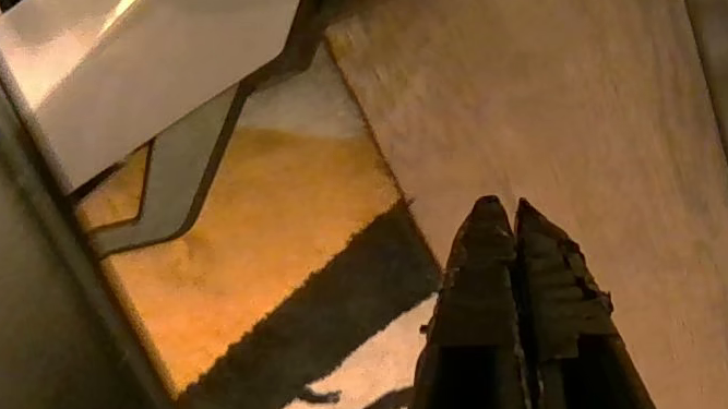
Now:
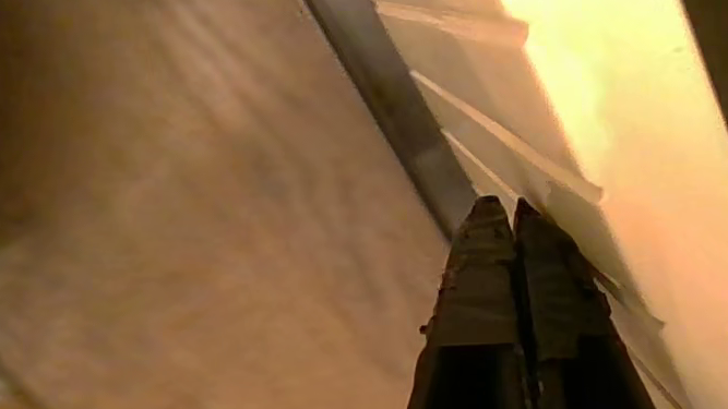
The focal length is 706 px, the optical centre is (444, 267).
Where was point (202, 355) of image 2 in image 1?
[526, 139]
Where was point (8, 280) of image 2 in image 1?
[387, 30]
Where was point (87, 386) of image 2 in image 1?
[423, 143]
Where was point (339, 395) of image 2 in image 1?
[637, 212]
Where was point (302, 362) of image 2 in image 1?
[613, 171]
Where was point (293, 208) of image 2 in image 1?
[652, 12]
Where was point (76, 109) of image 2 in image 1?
out of view
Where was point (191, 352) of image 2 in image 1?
[517, 134]
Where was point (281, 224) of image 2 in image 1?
[636, 26]
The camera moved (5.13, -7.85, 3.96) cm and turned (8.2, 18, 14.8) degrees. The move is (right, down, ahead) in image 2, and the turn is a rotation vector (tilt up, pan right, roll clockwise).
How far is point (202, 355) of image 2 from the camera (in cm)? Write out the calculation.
Same point in image 1: (526, 139)
Lens distortion: small
Without the rotation = (526, 139) rotated by (-8.2, -18, -14.8) degrees = (282, 252)
Shift in y = 252 − 355 = -103 px
Pixels from centre = 252 − 267 = -15 px
Depth = (focal length × move down − pixels from centre × move ahead) ÷ shift = (706 × (-7.85) − (-15) × 3.96) ÷ (-103) = (-5542.1 − (-59.4)) ÷ (-103) = -5482.7 ÷ (-103) = 53.2 cm
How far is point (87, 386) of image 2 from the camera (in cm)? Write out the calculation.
Same point in image 1: (423, 143)
Lens distortion: small
Without the rotation = (423, 143) rotated by (-8.2, -18, -14.8) degrees = (175, 280)
Shift in y = 280 − 386 = -106 px
Pixels from centre = 280 − 267 = 13 px
Depth = (focal length × move down − pixels from centre × move ahead) ÷ shift = (706 × (-7.85) − 13 × 3.96) ÷ (-106) = (-5542.1 − 51.48) ÷ (-106) = -5593.58 ÷ (-106) = 52.8 cm
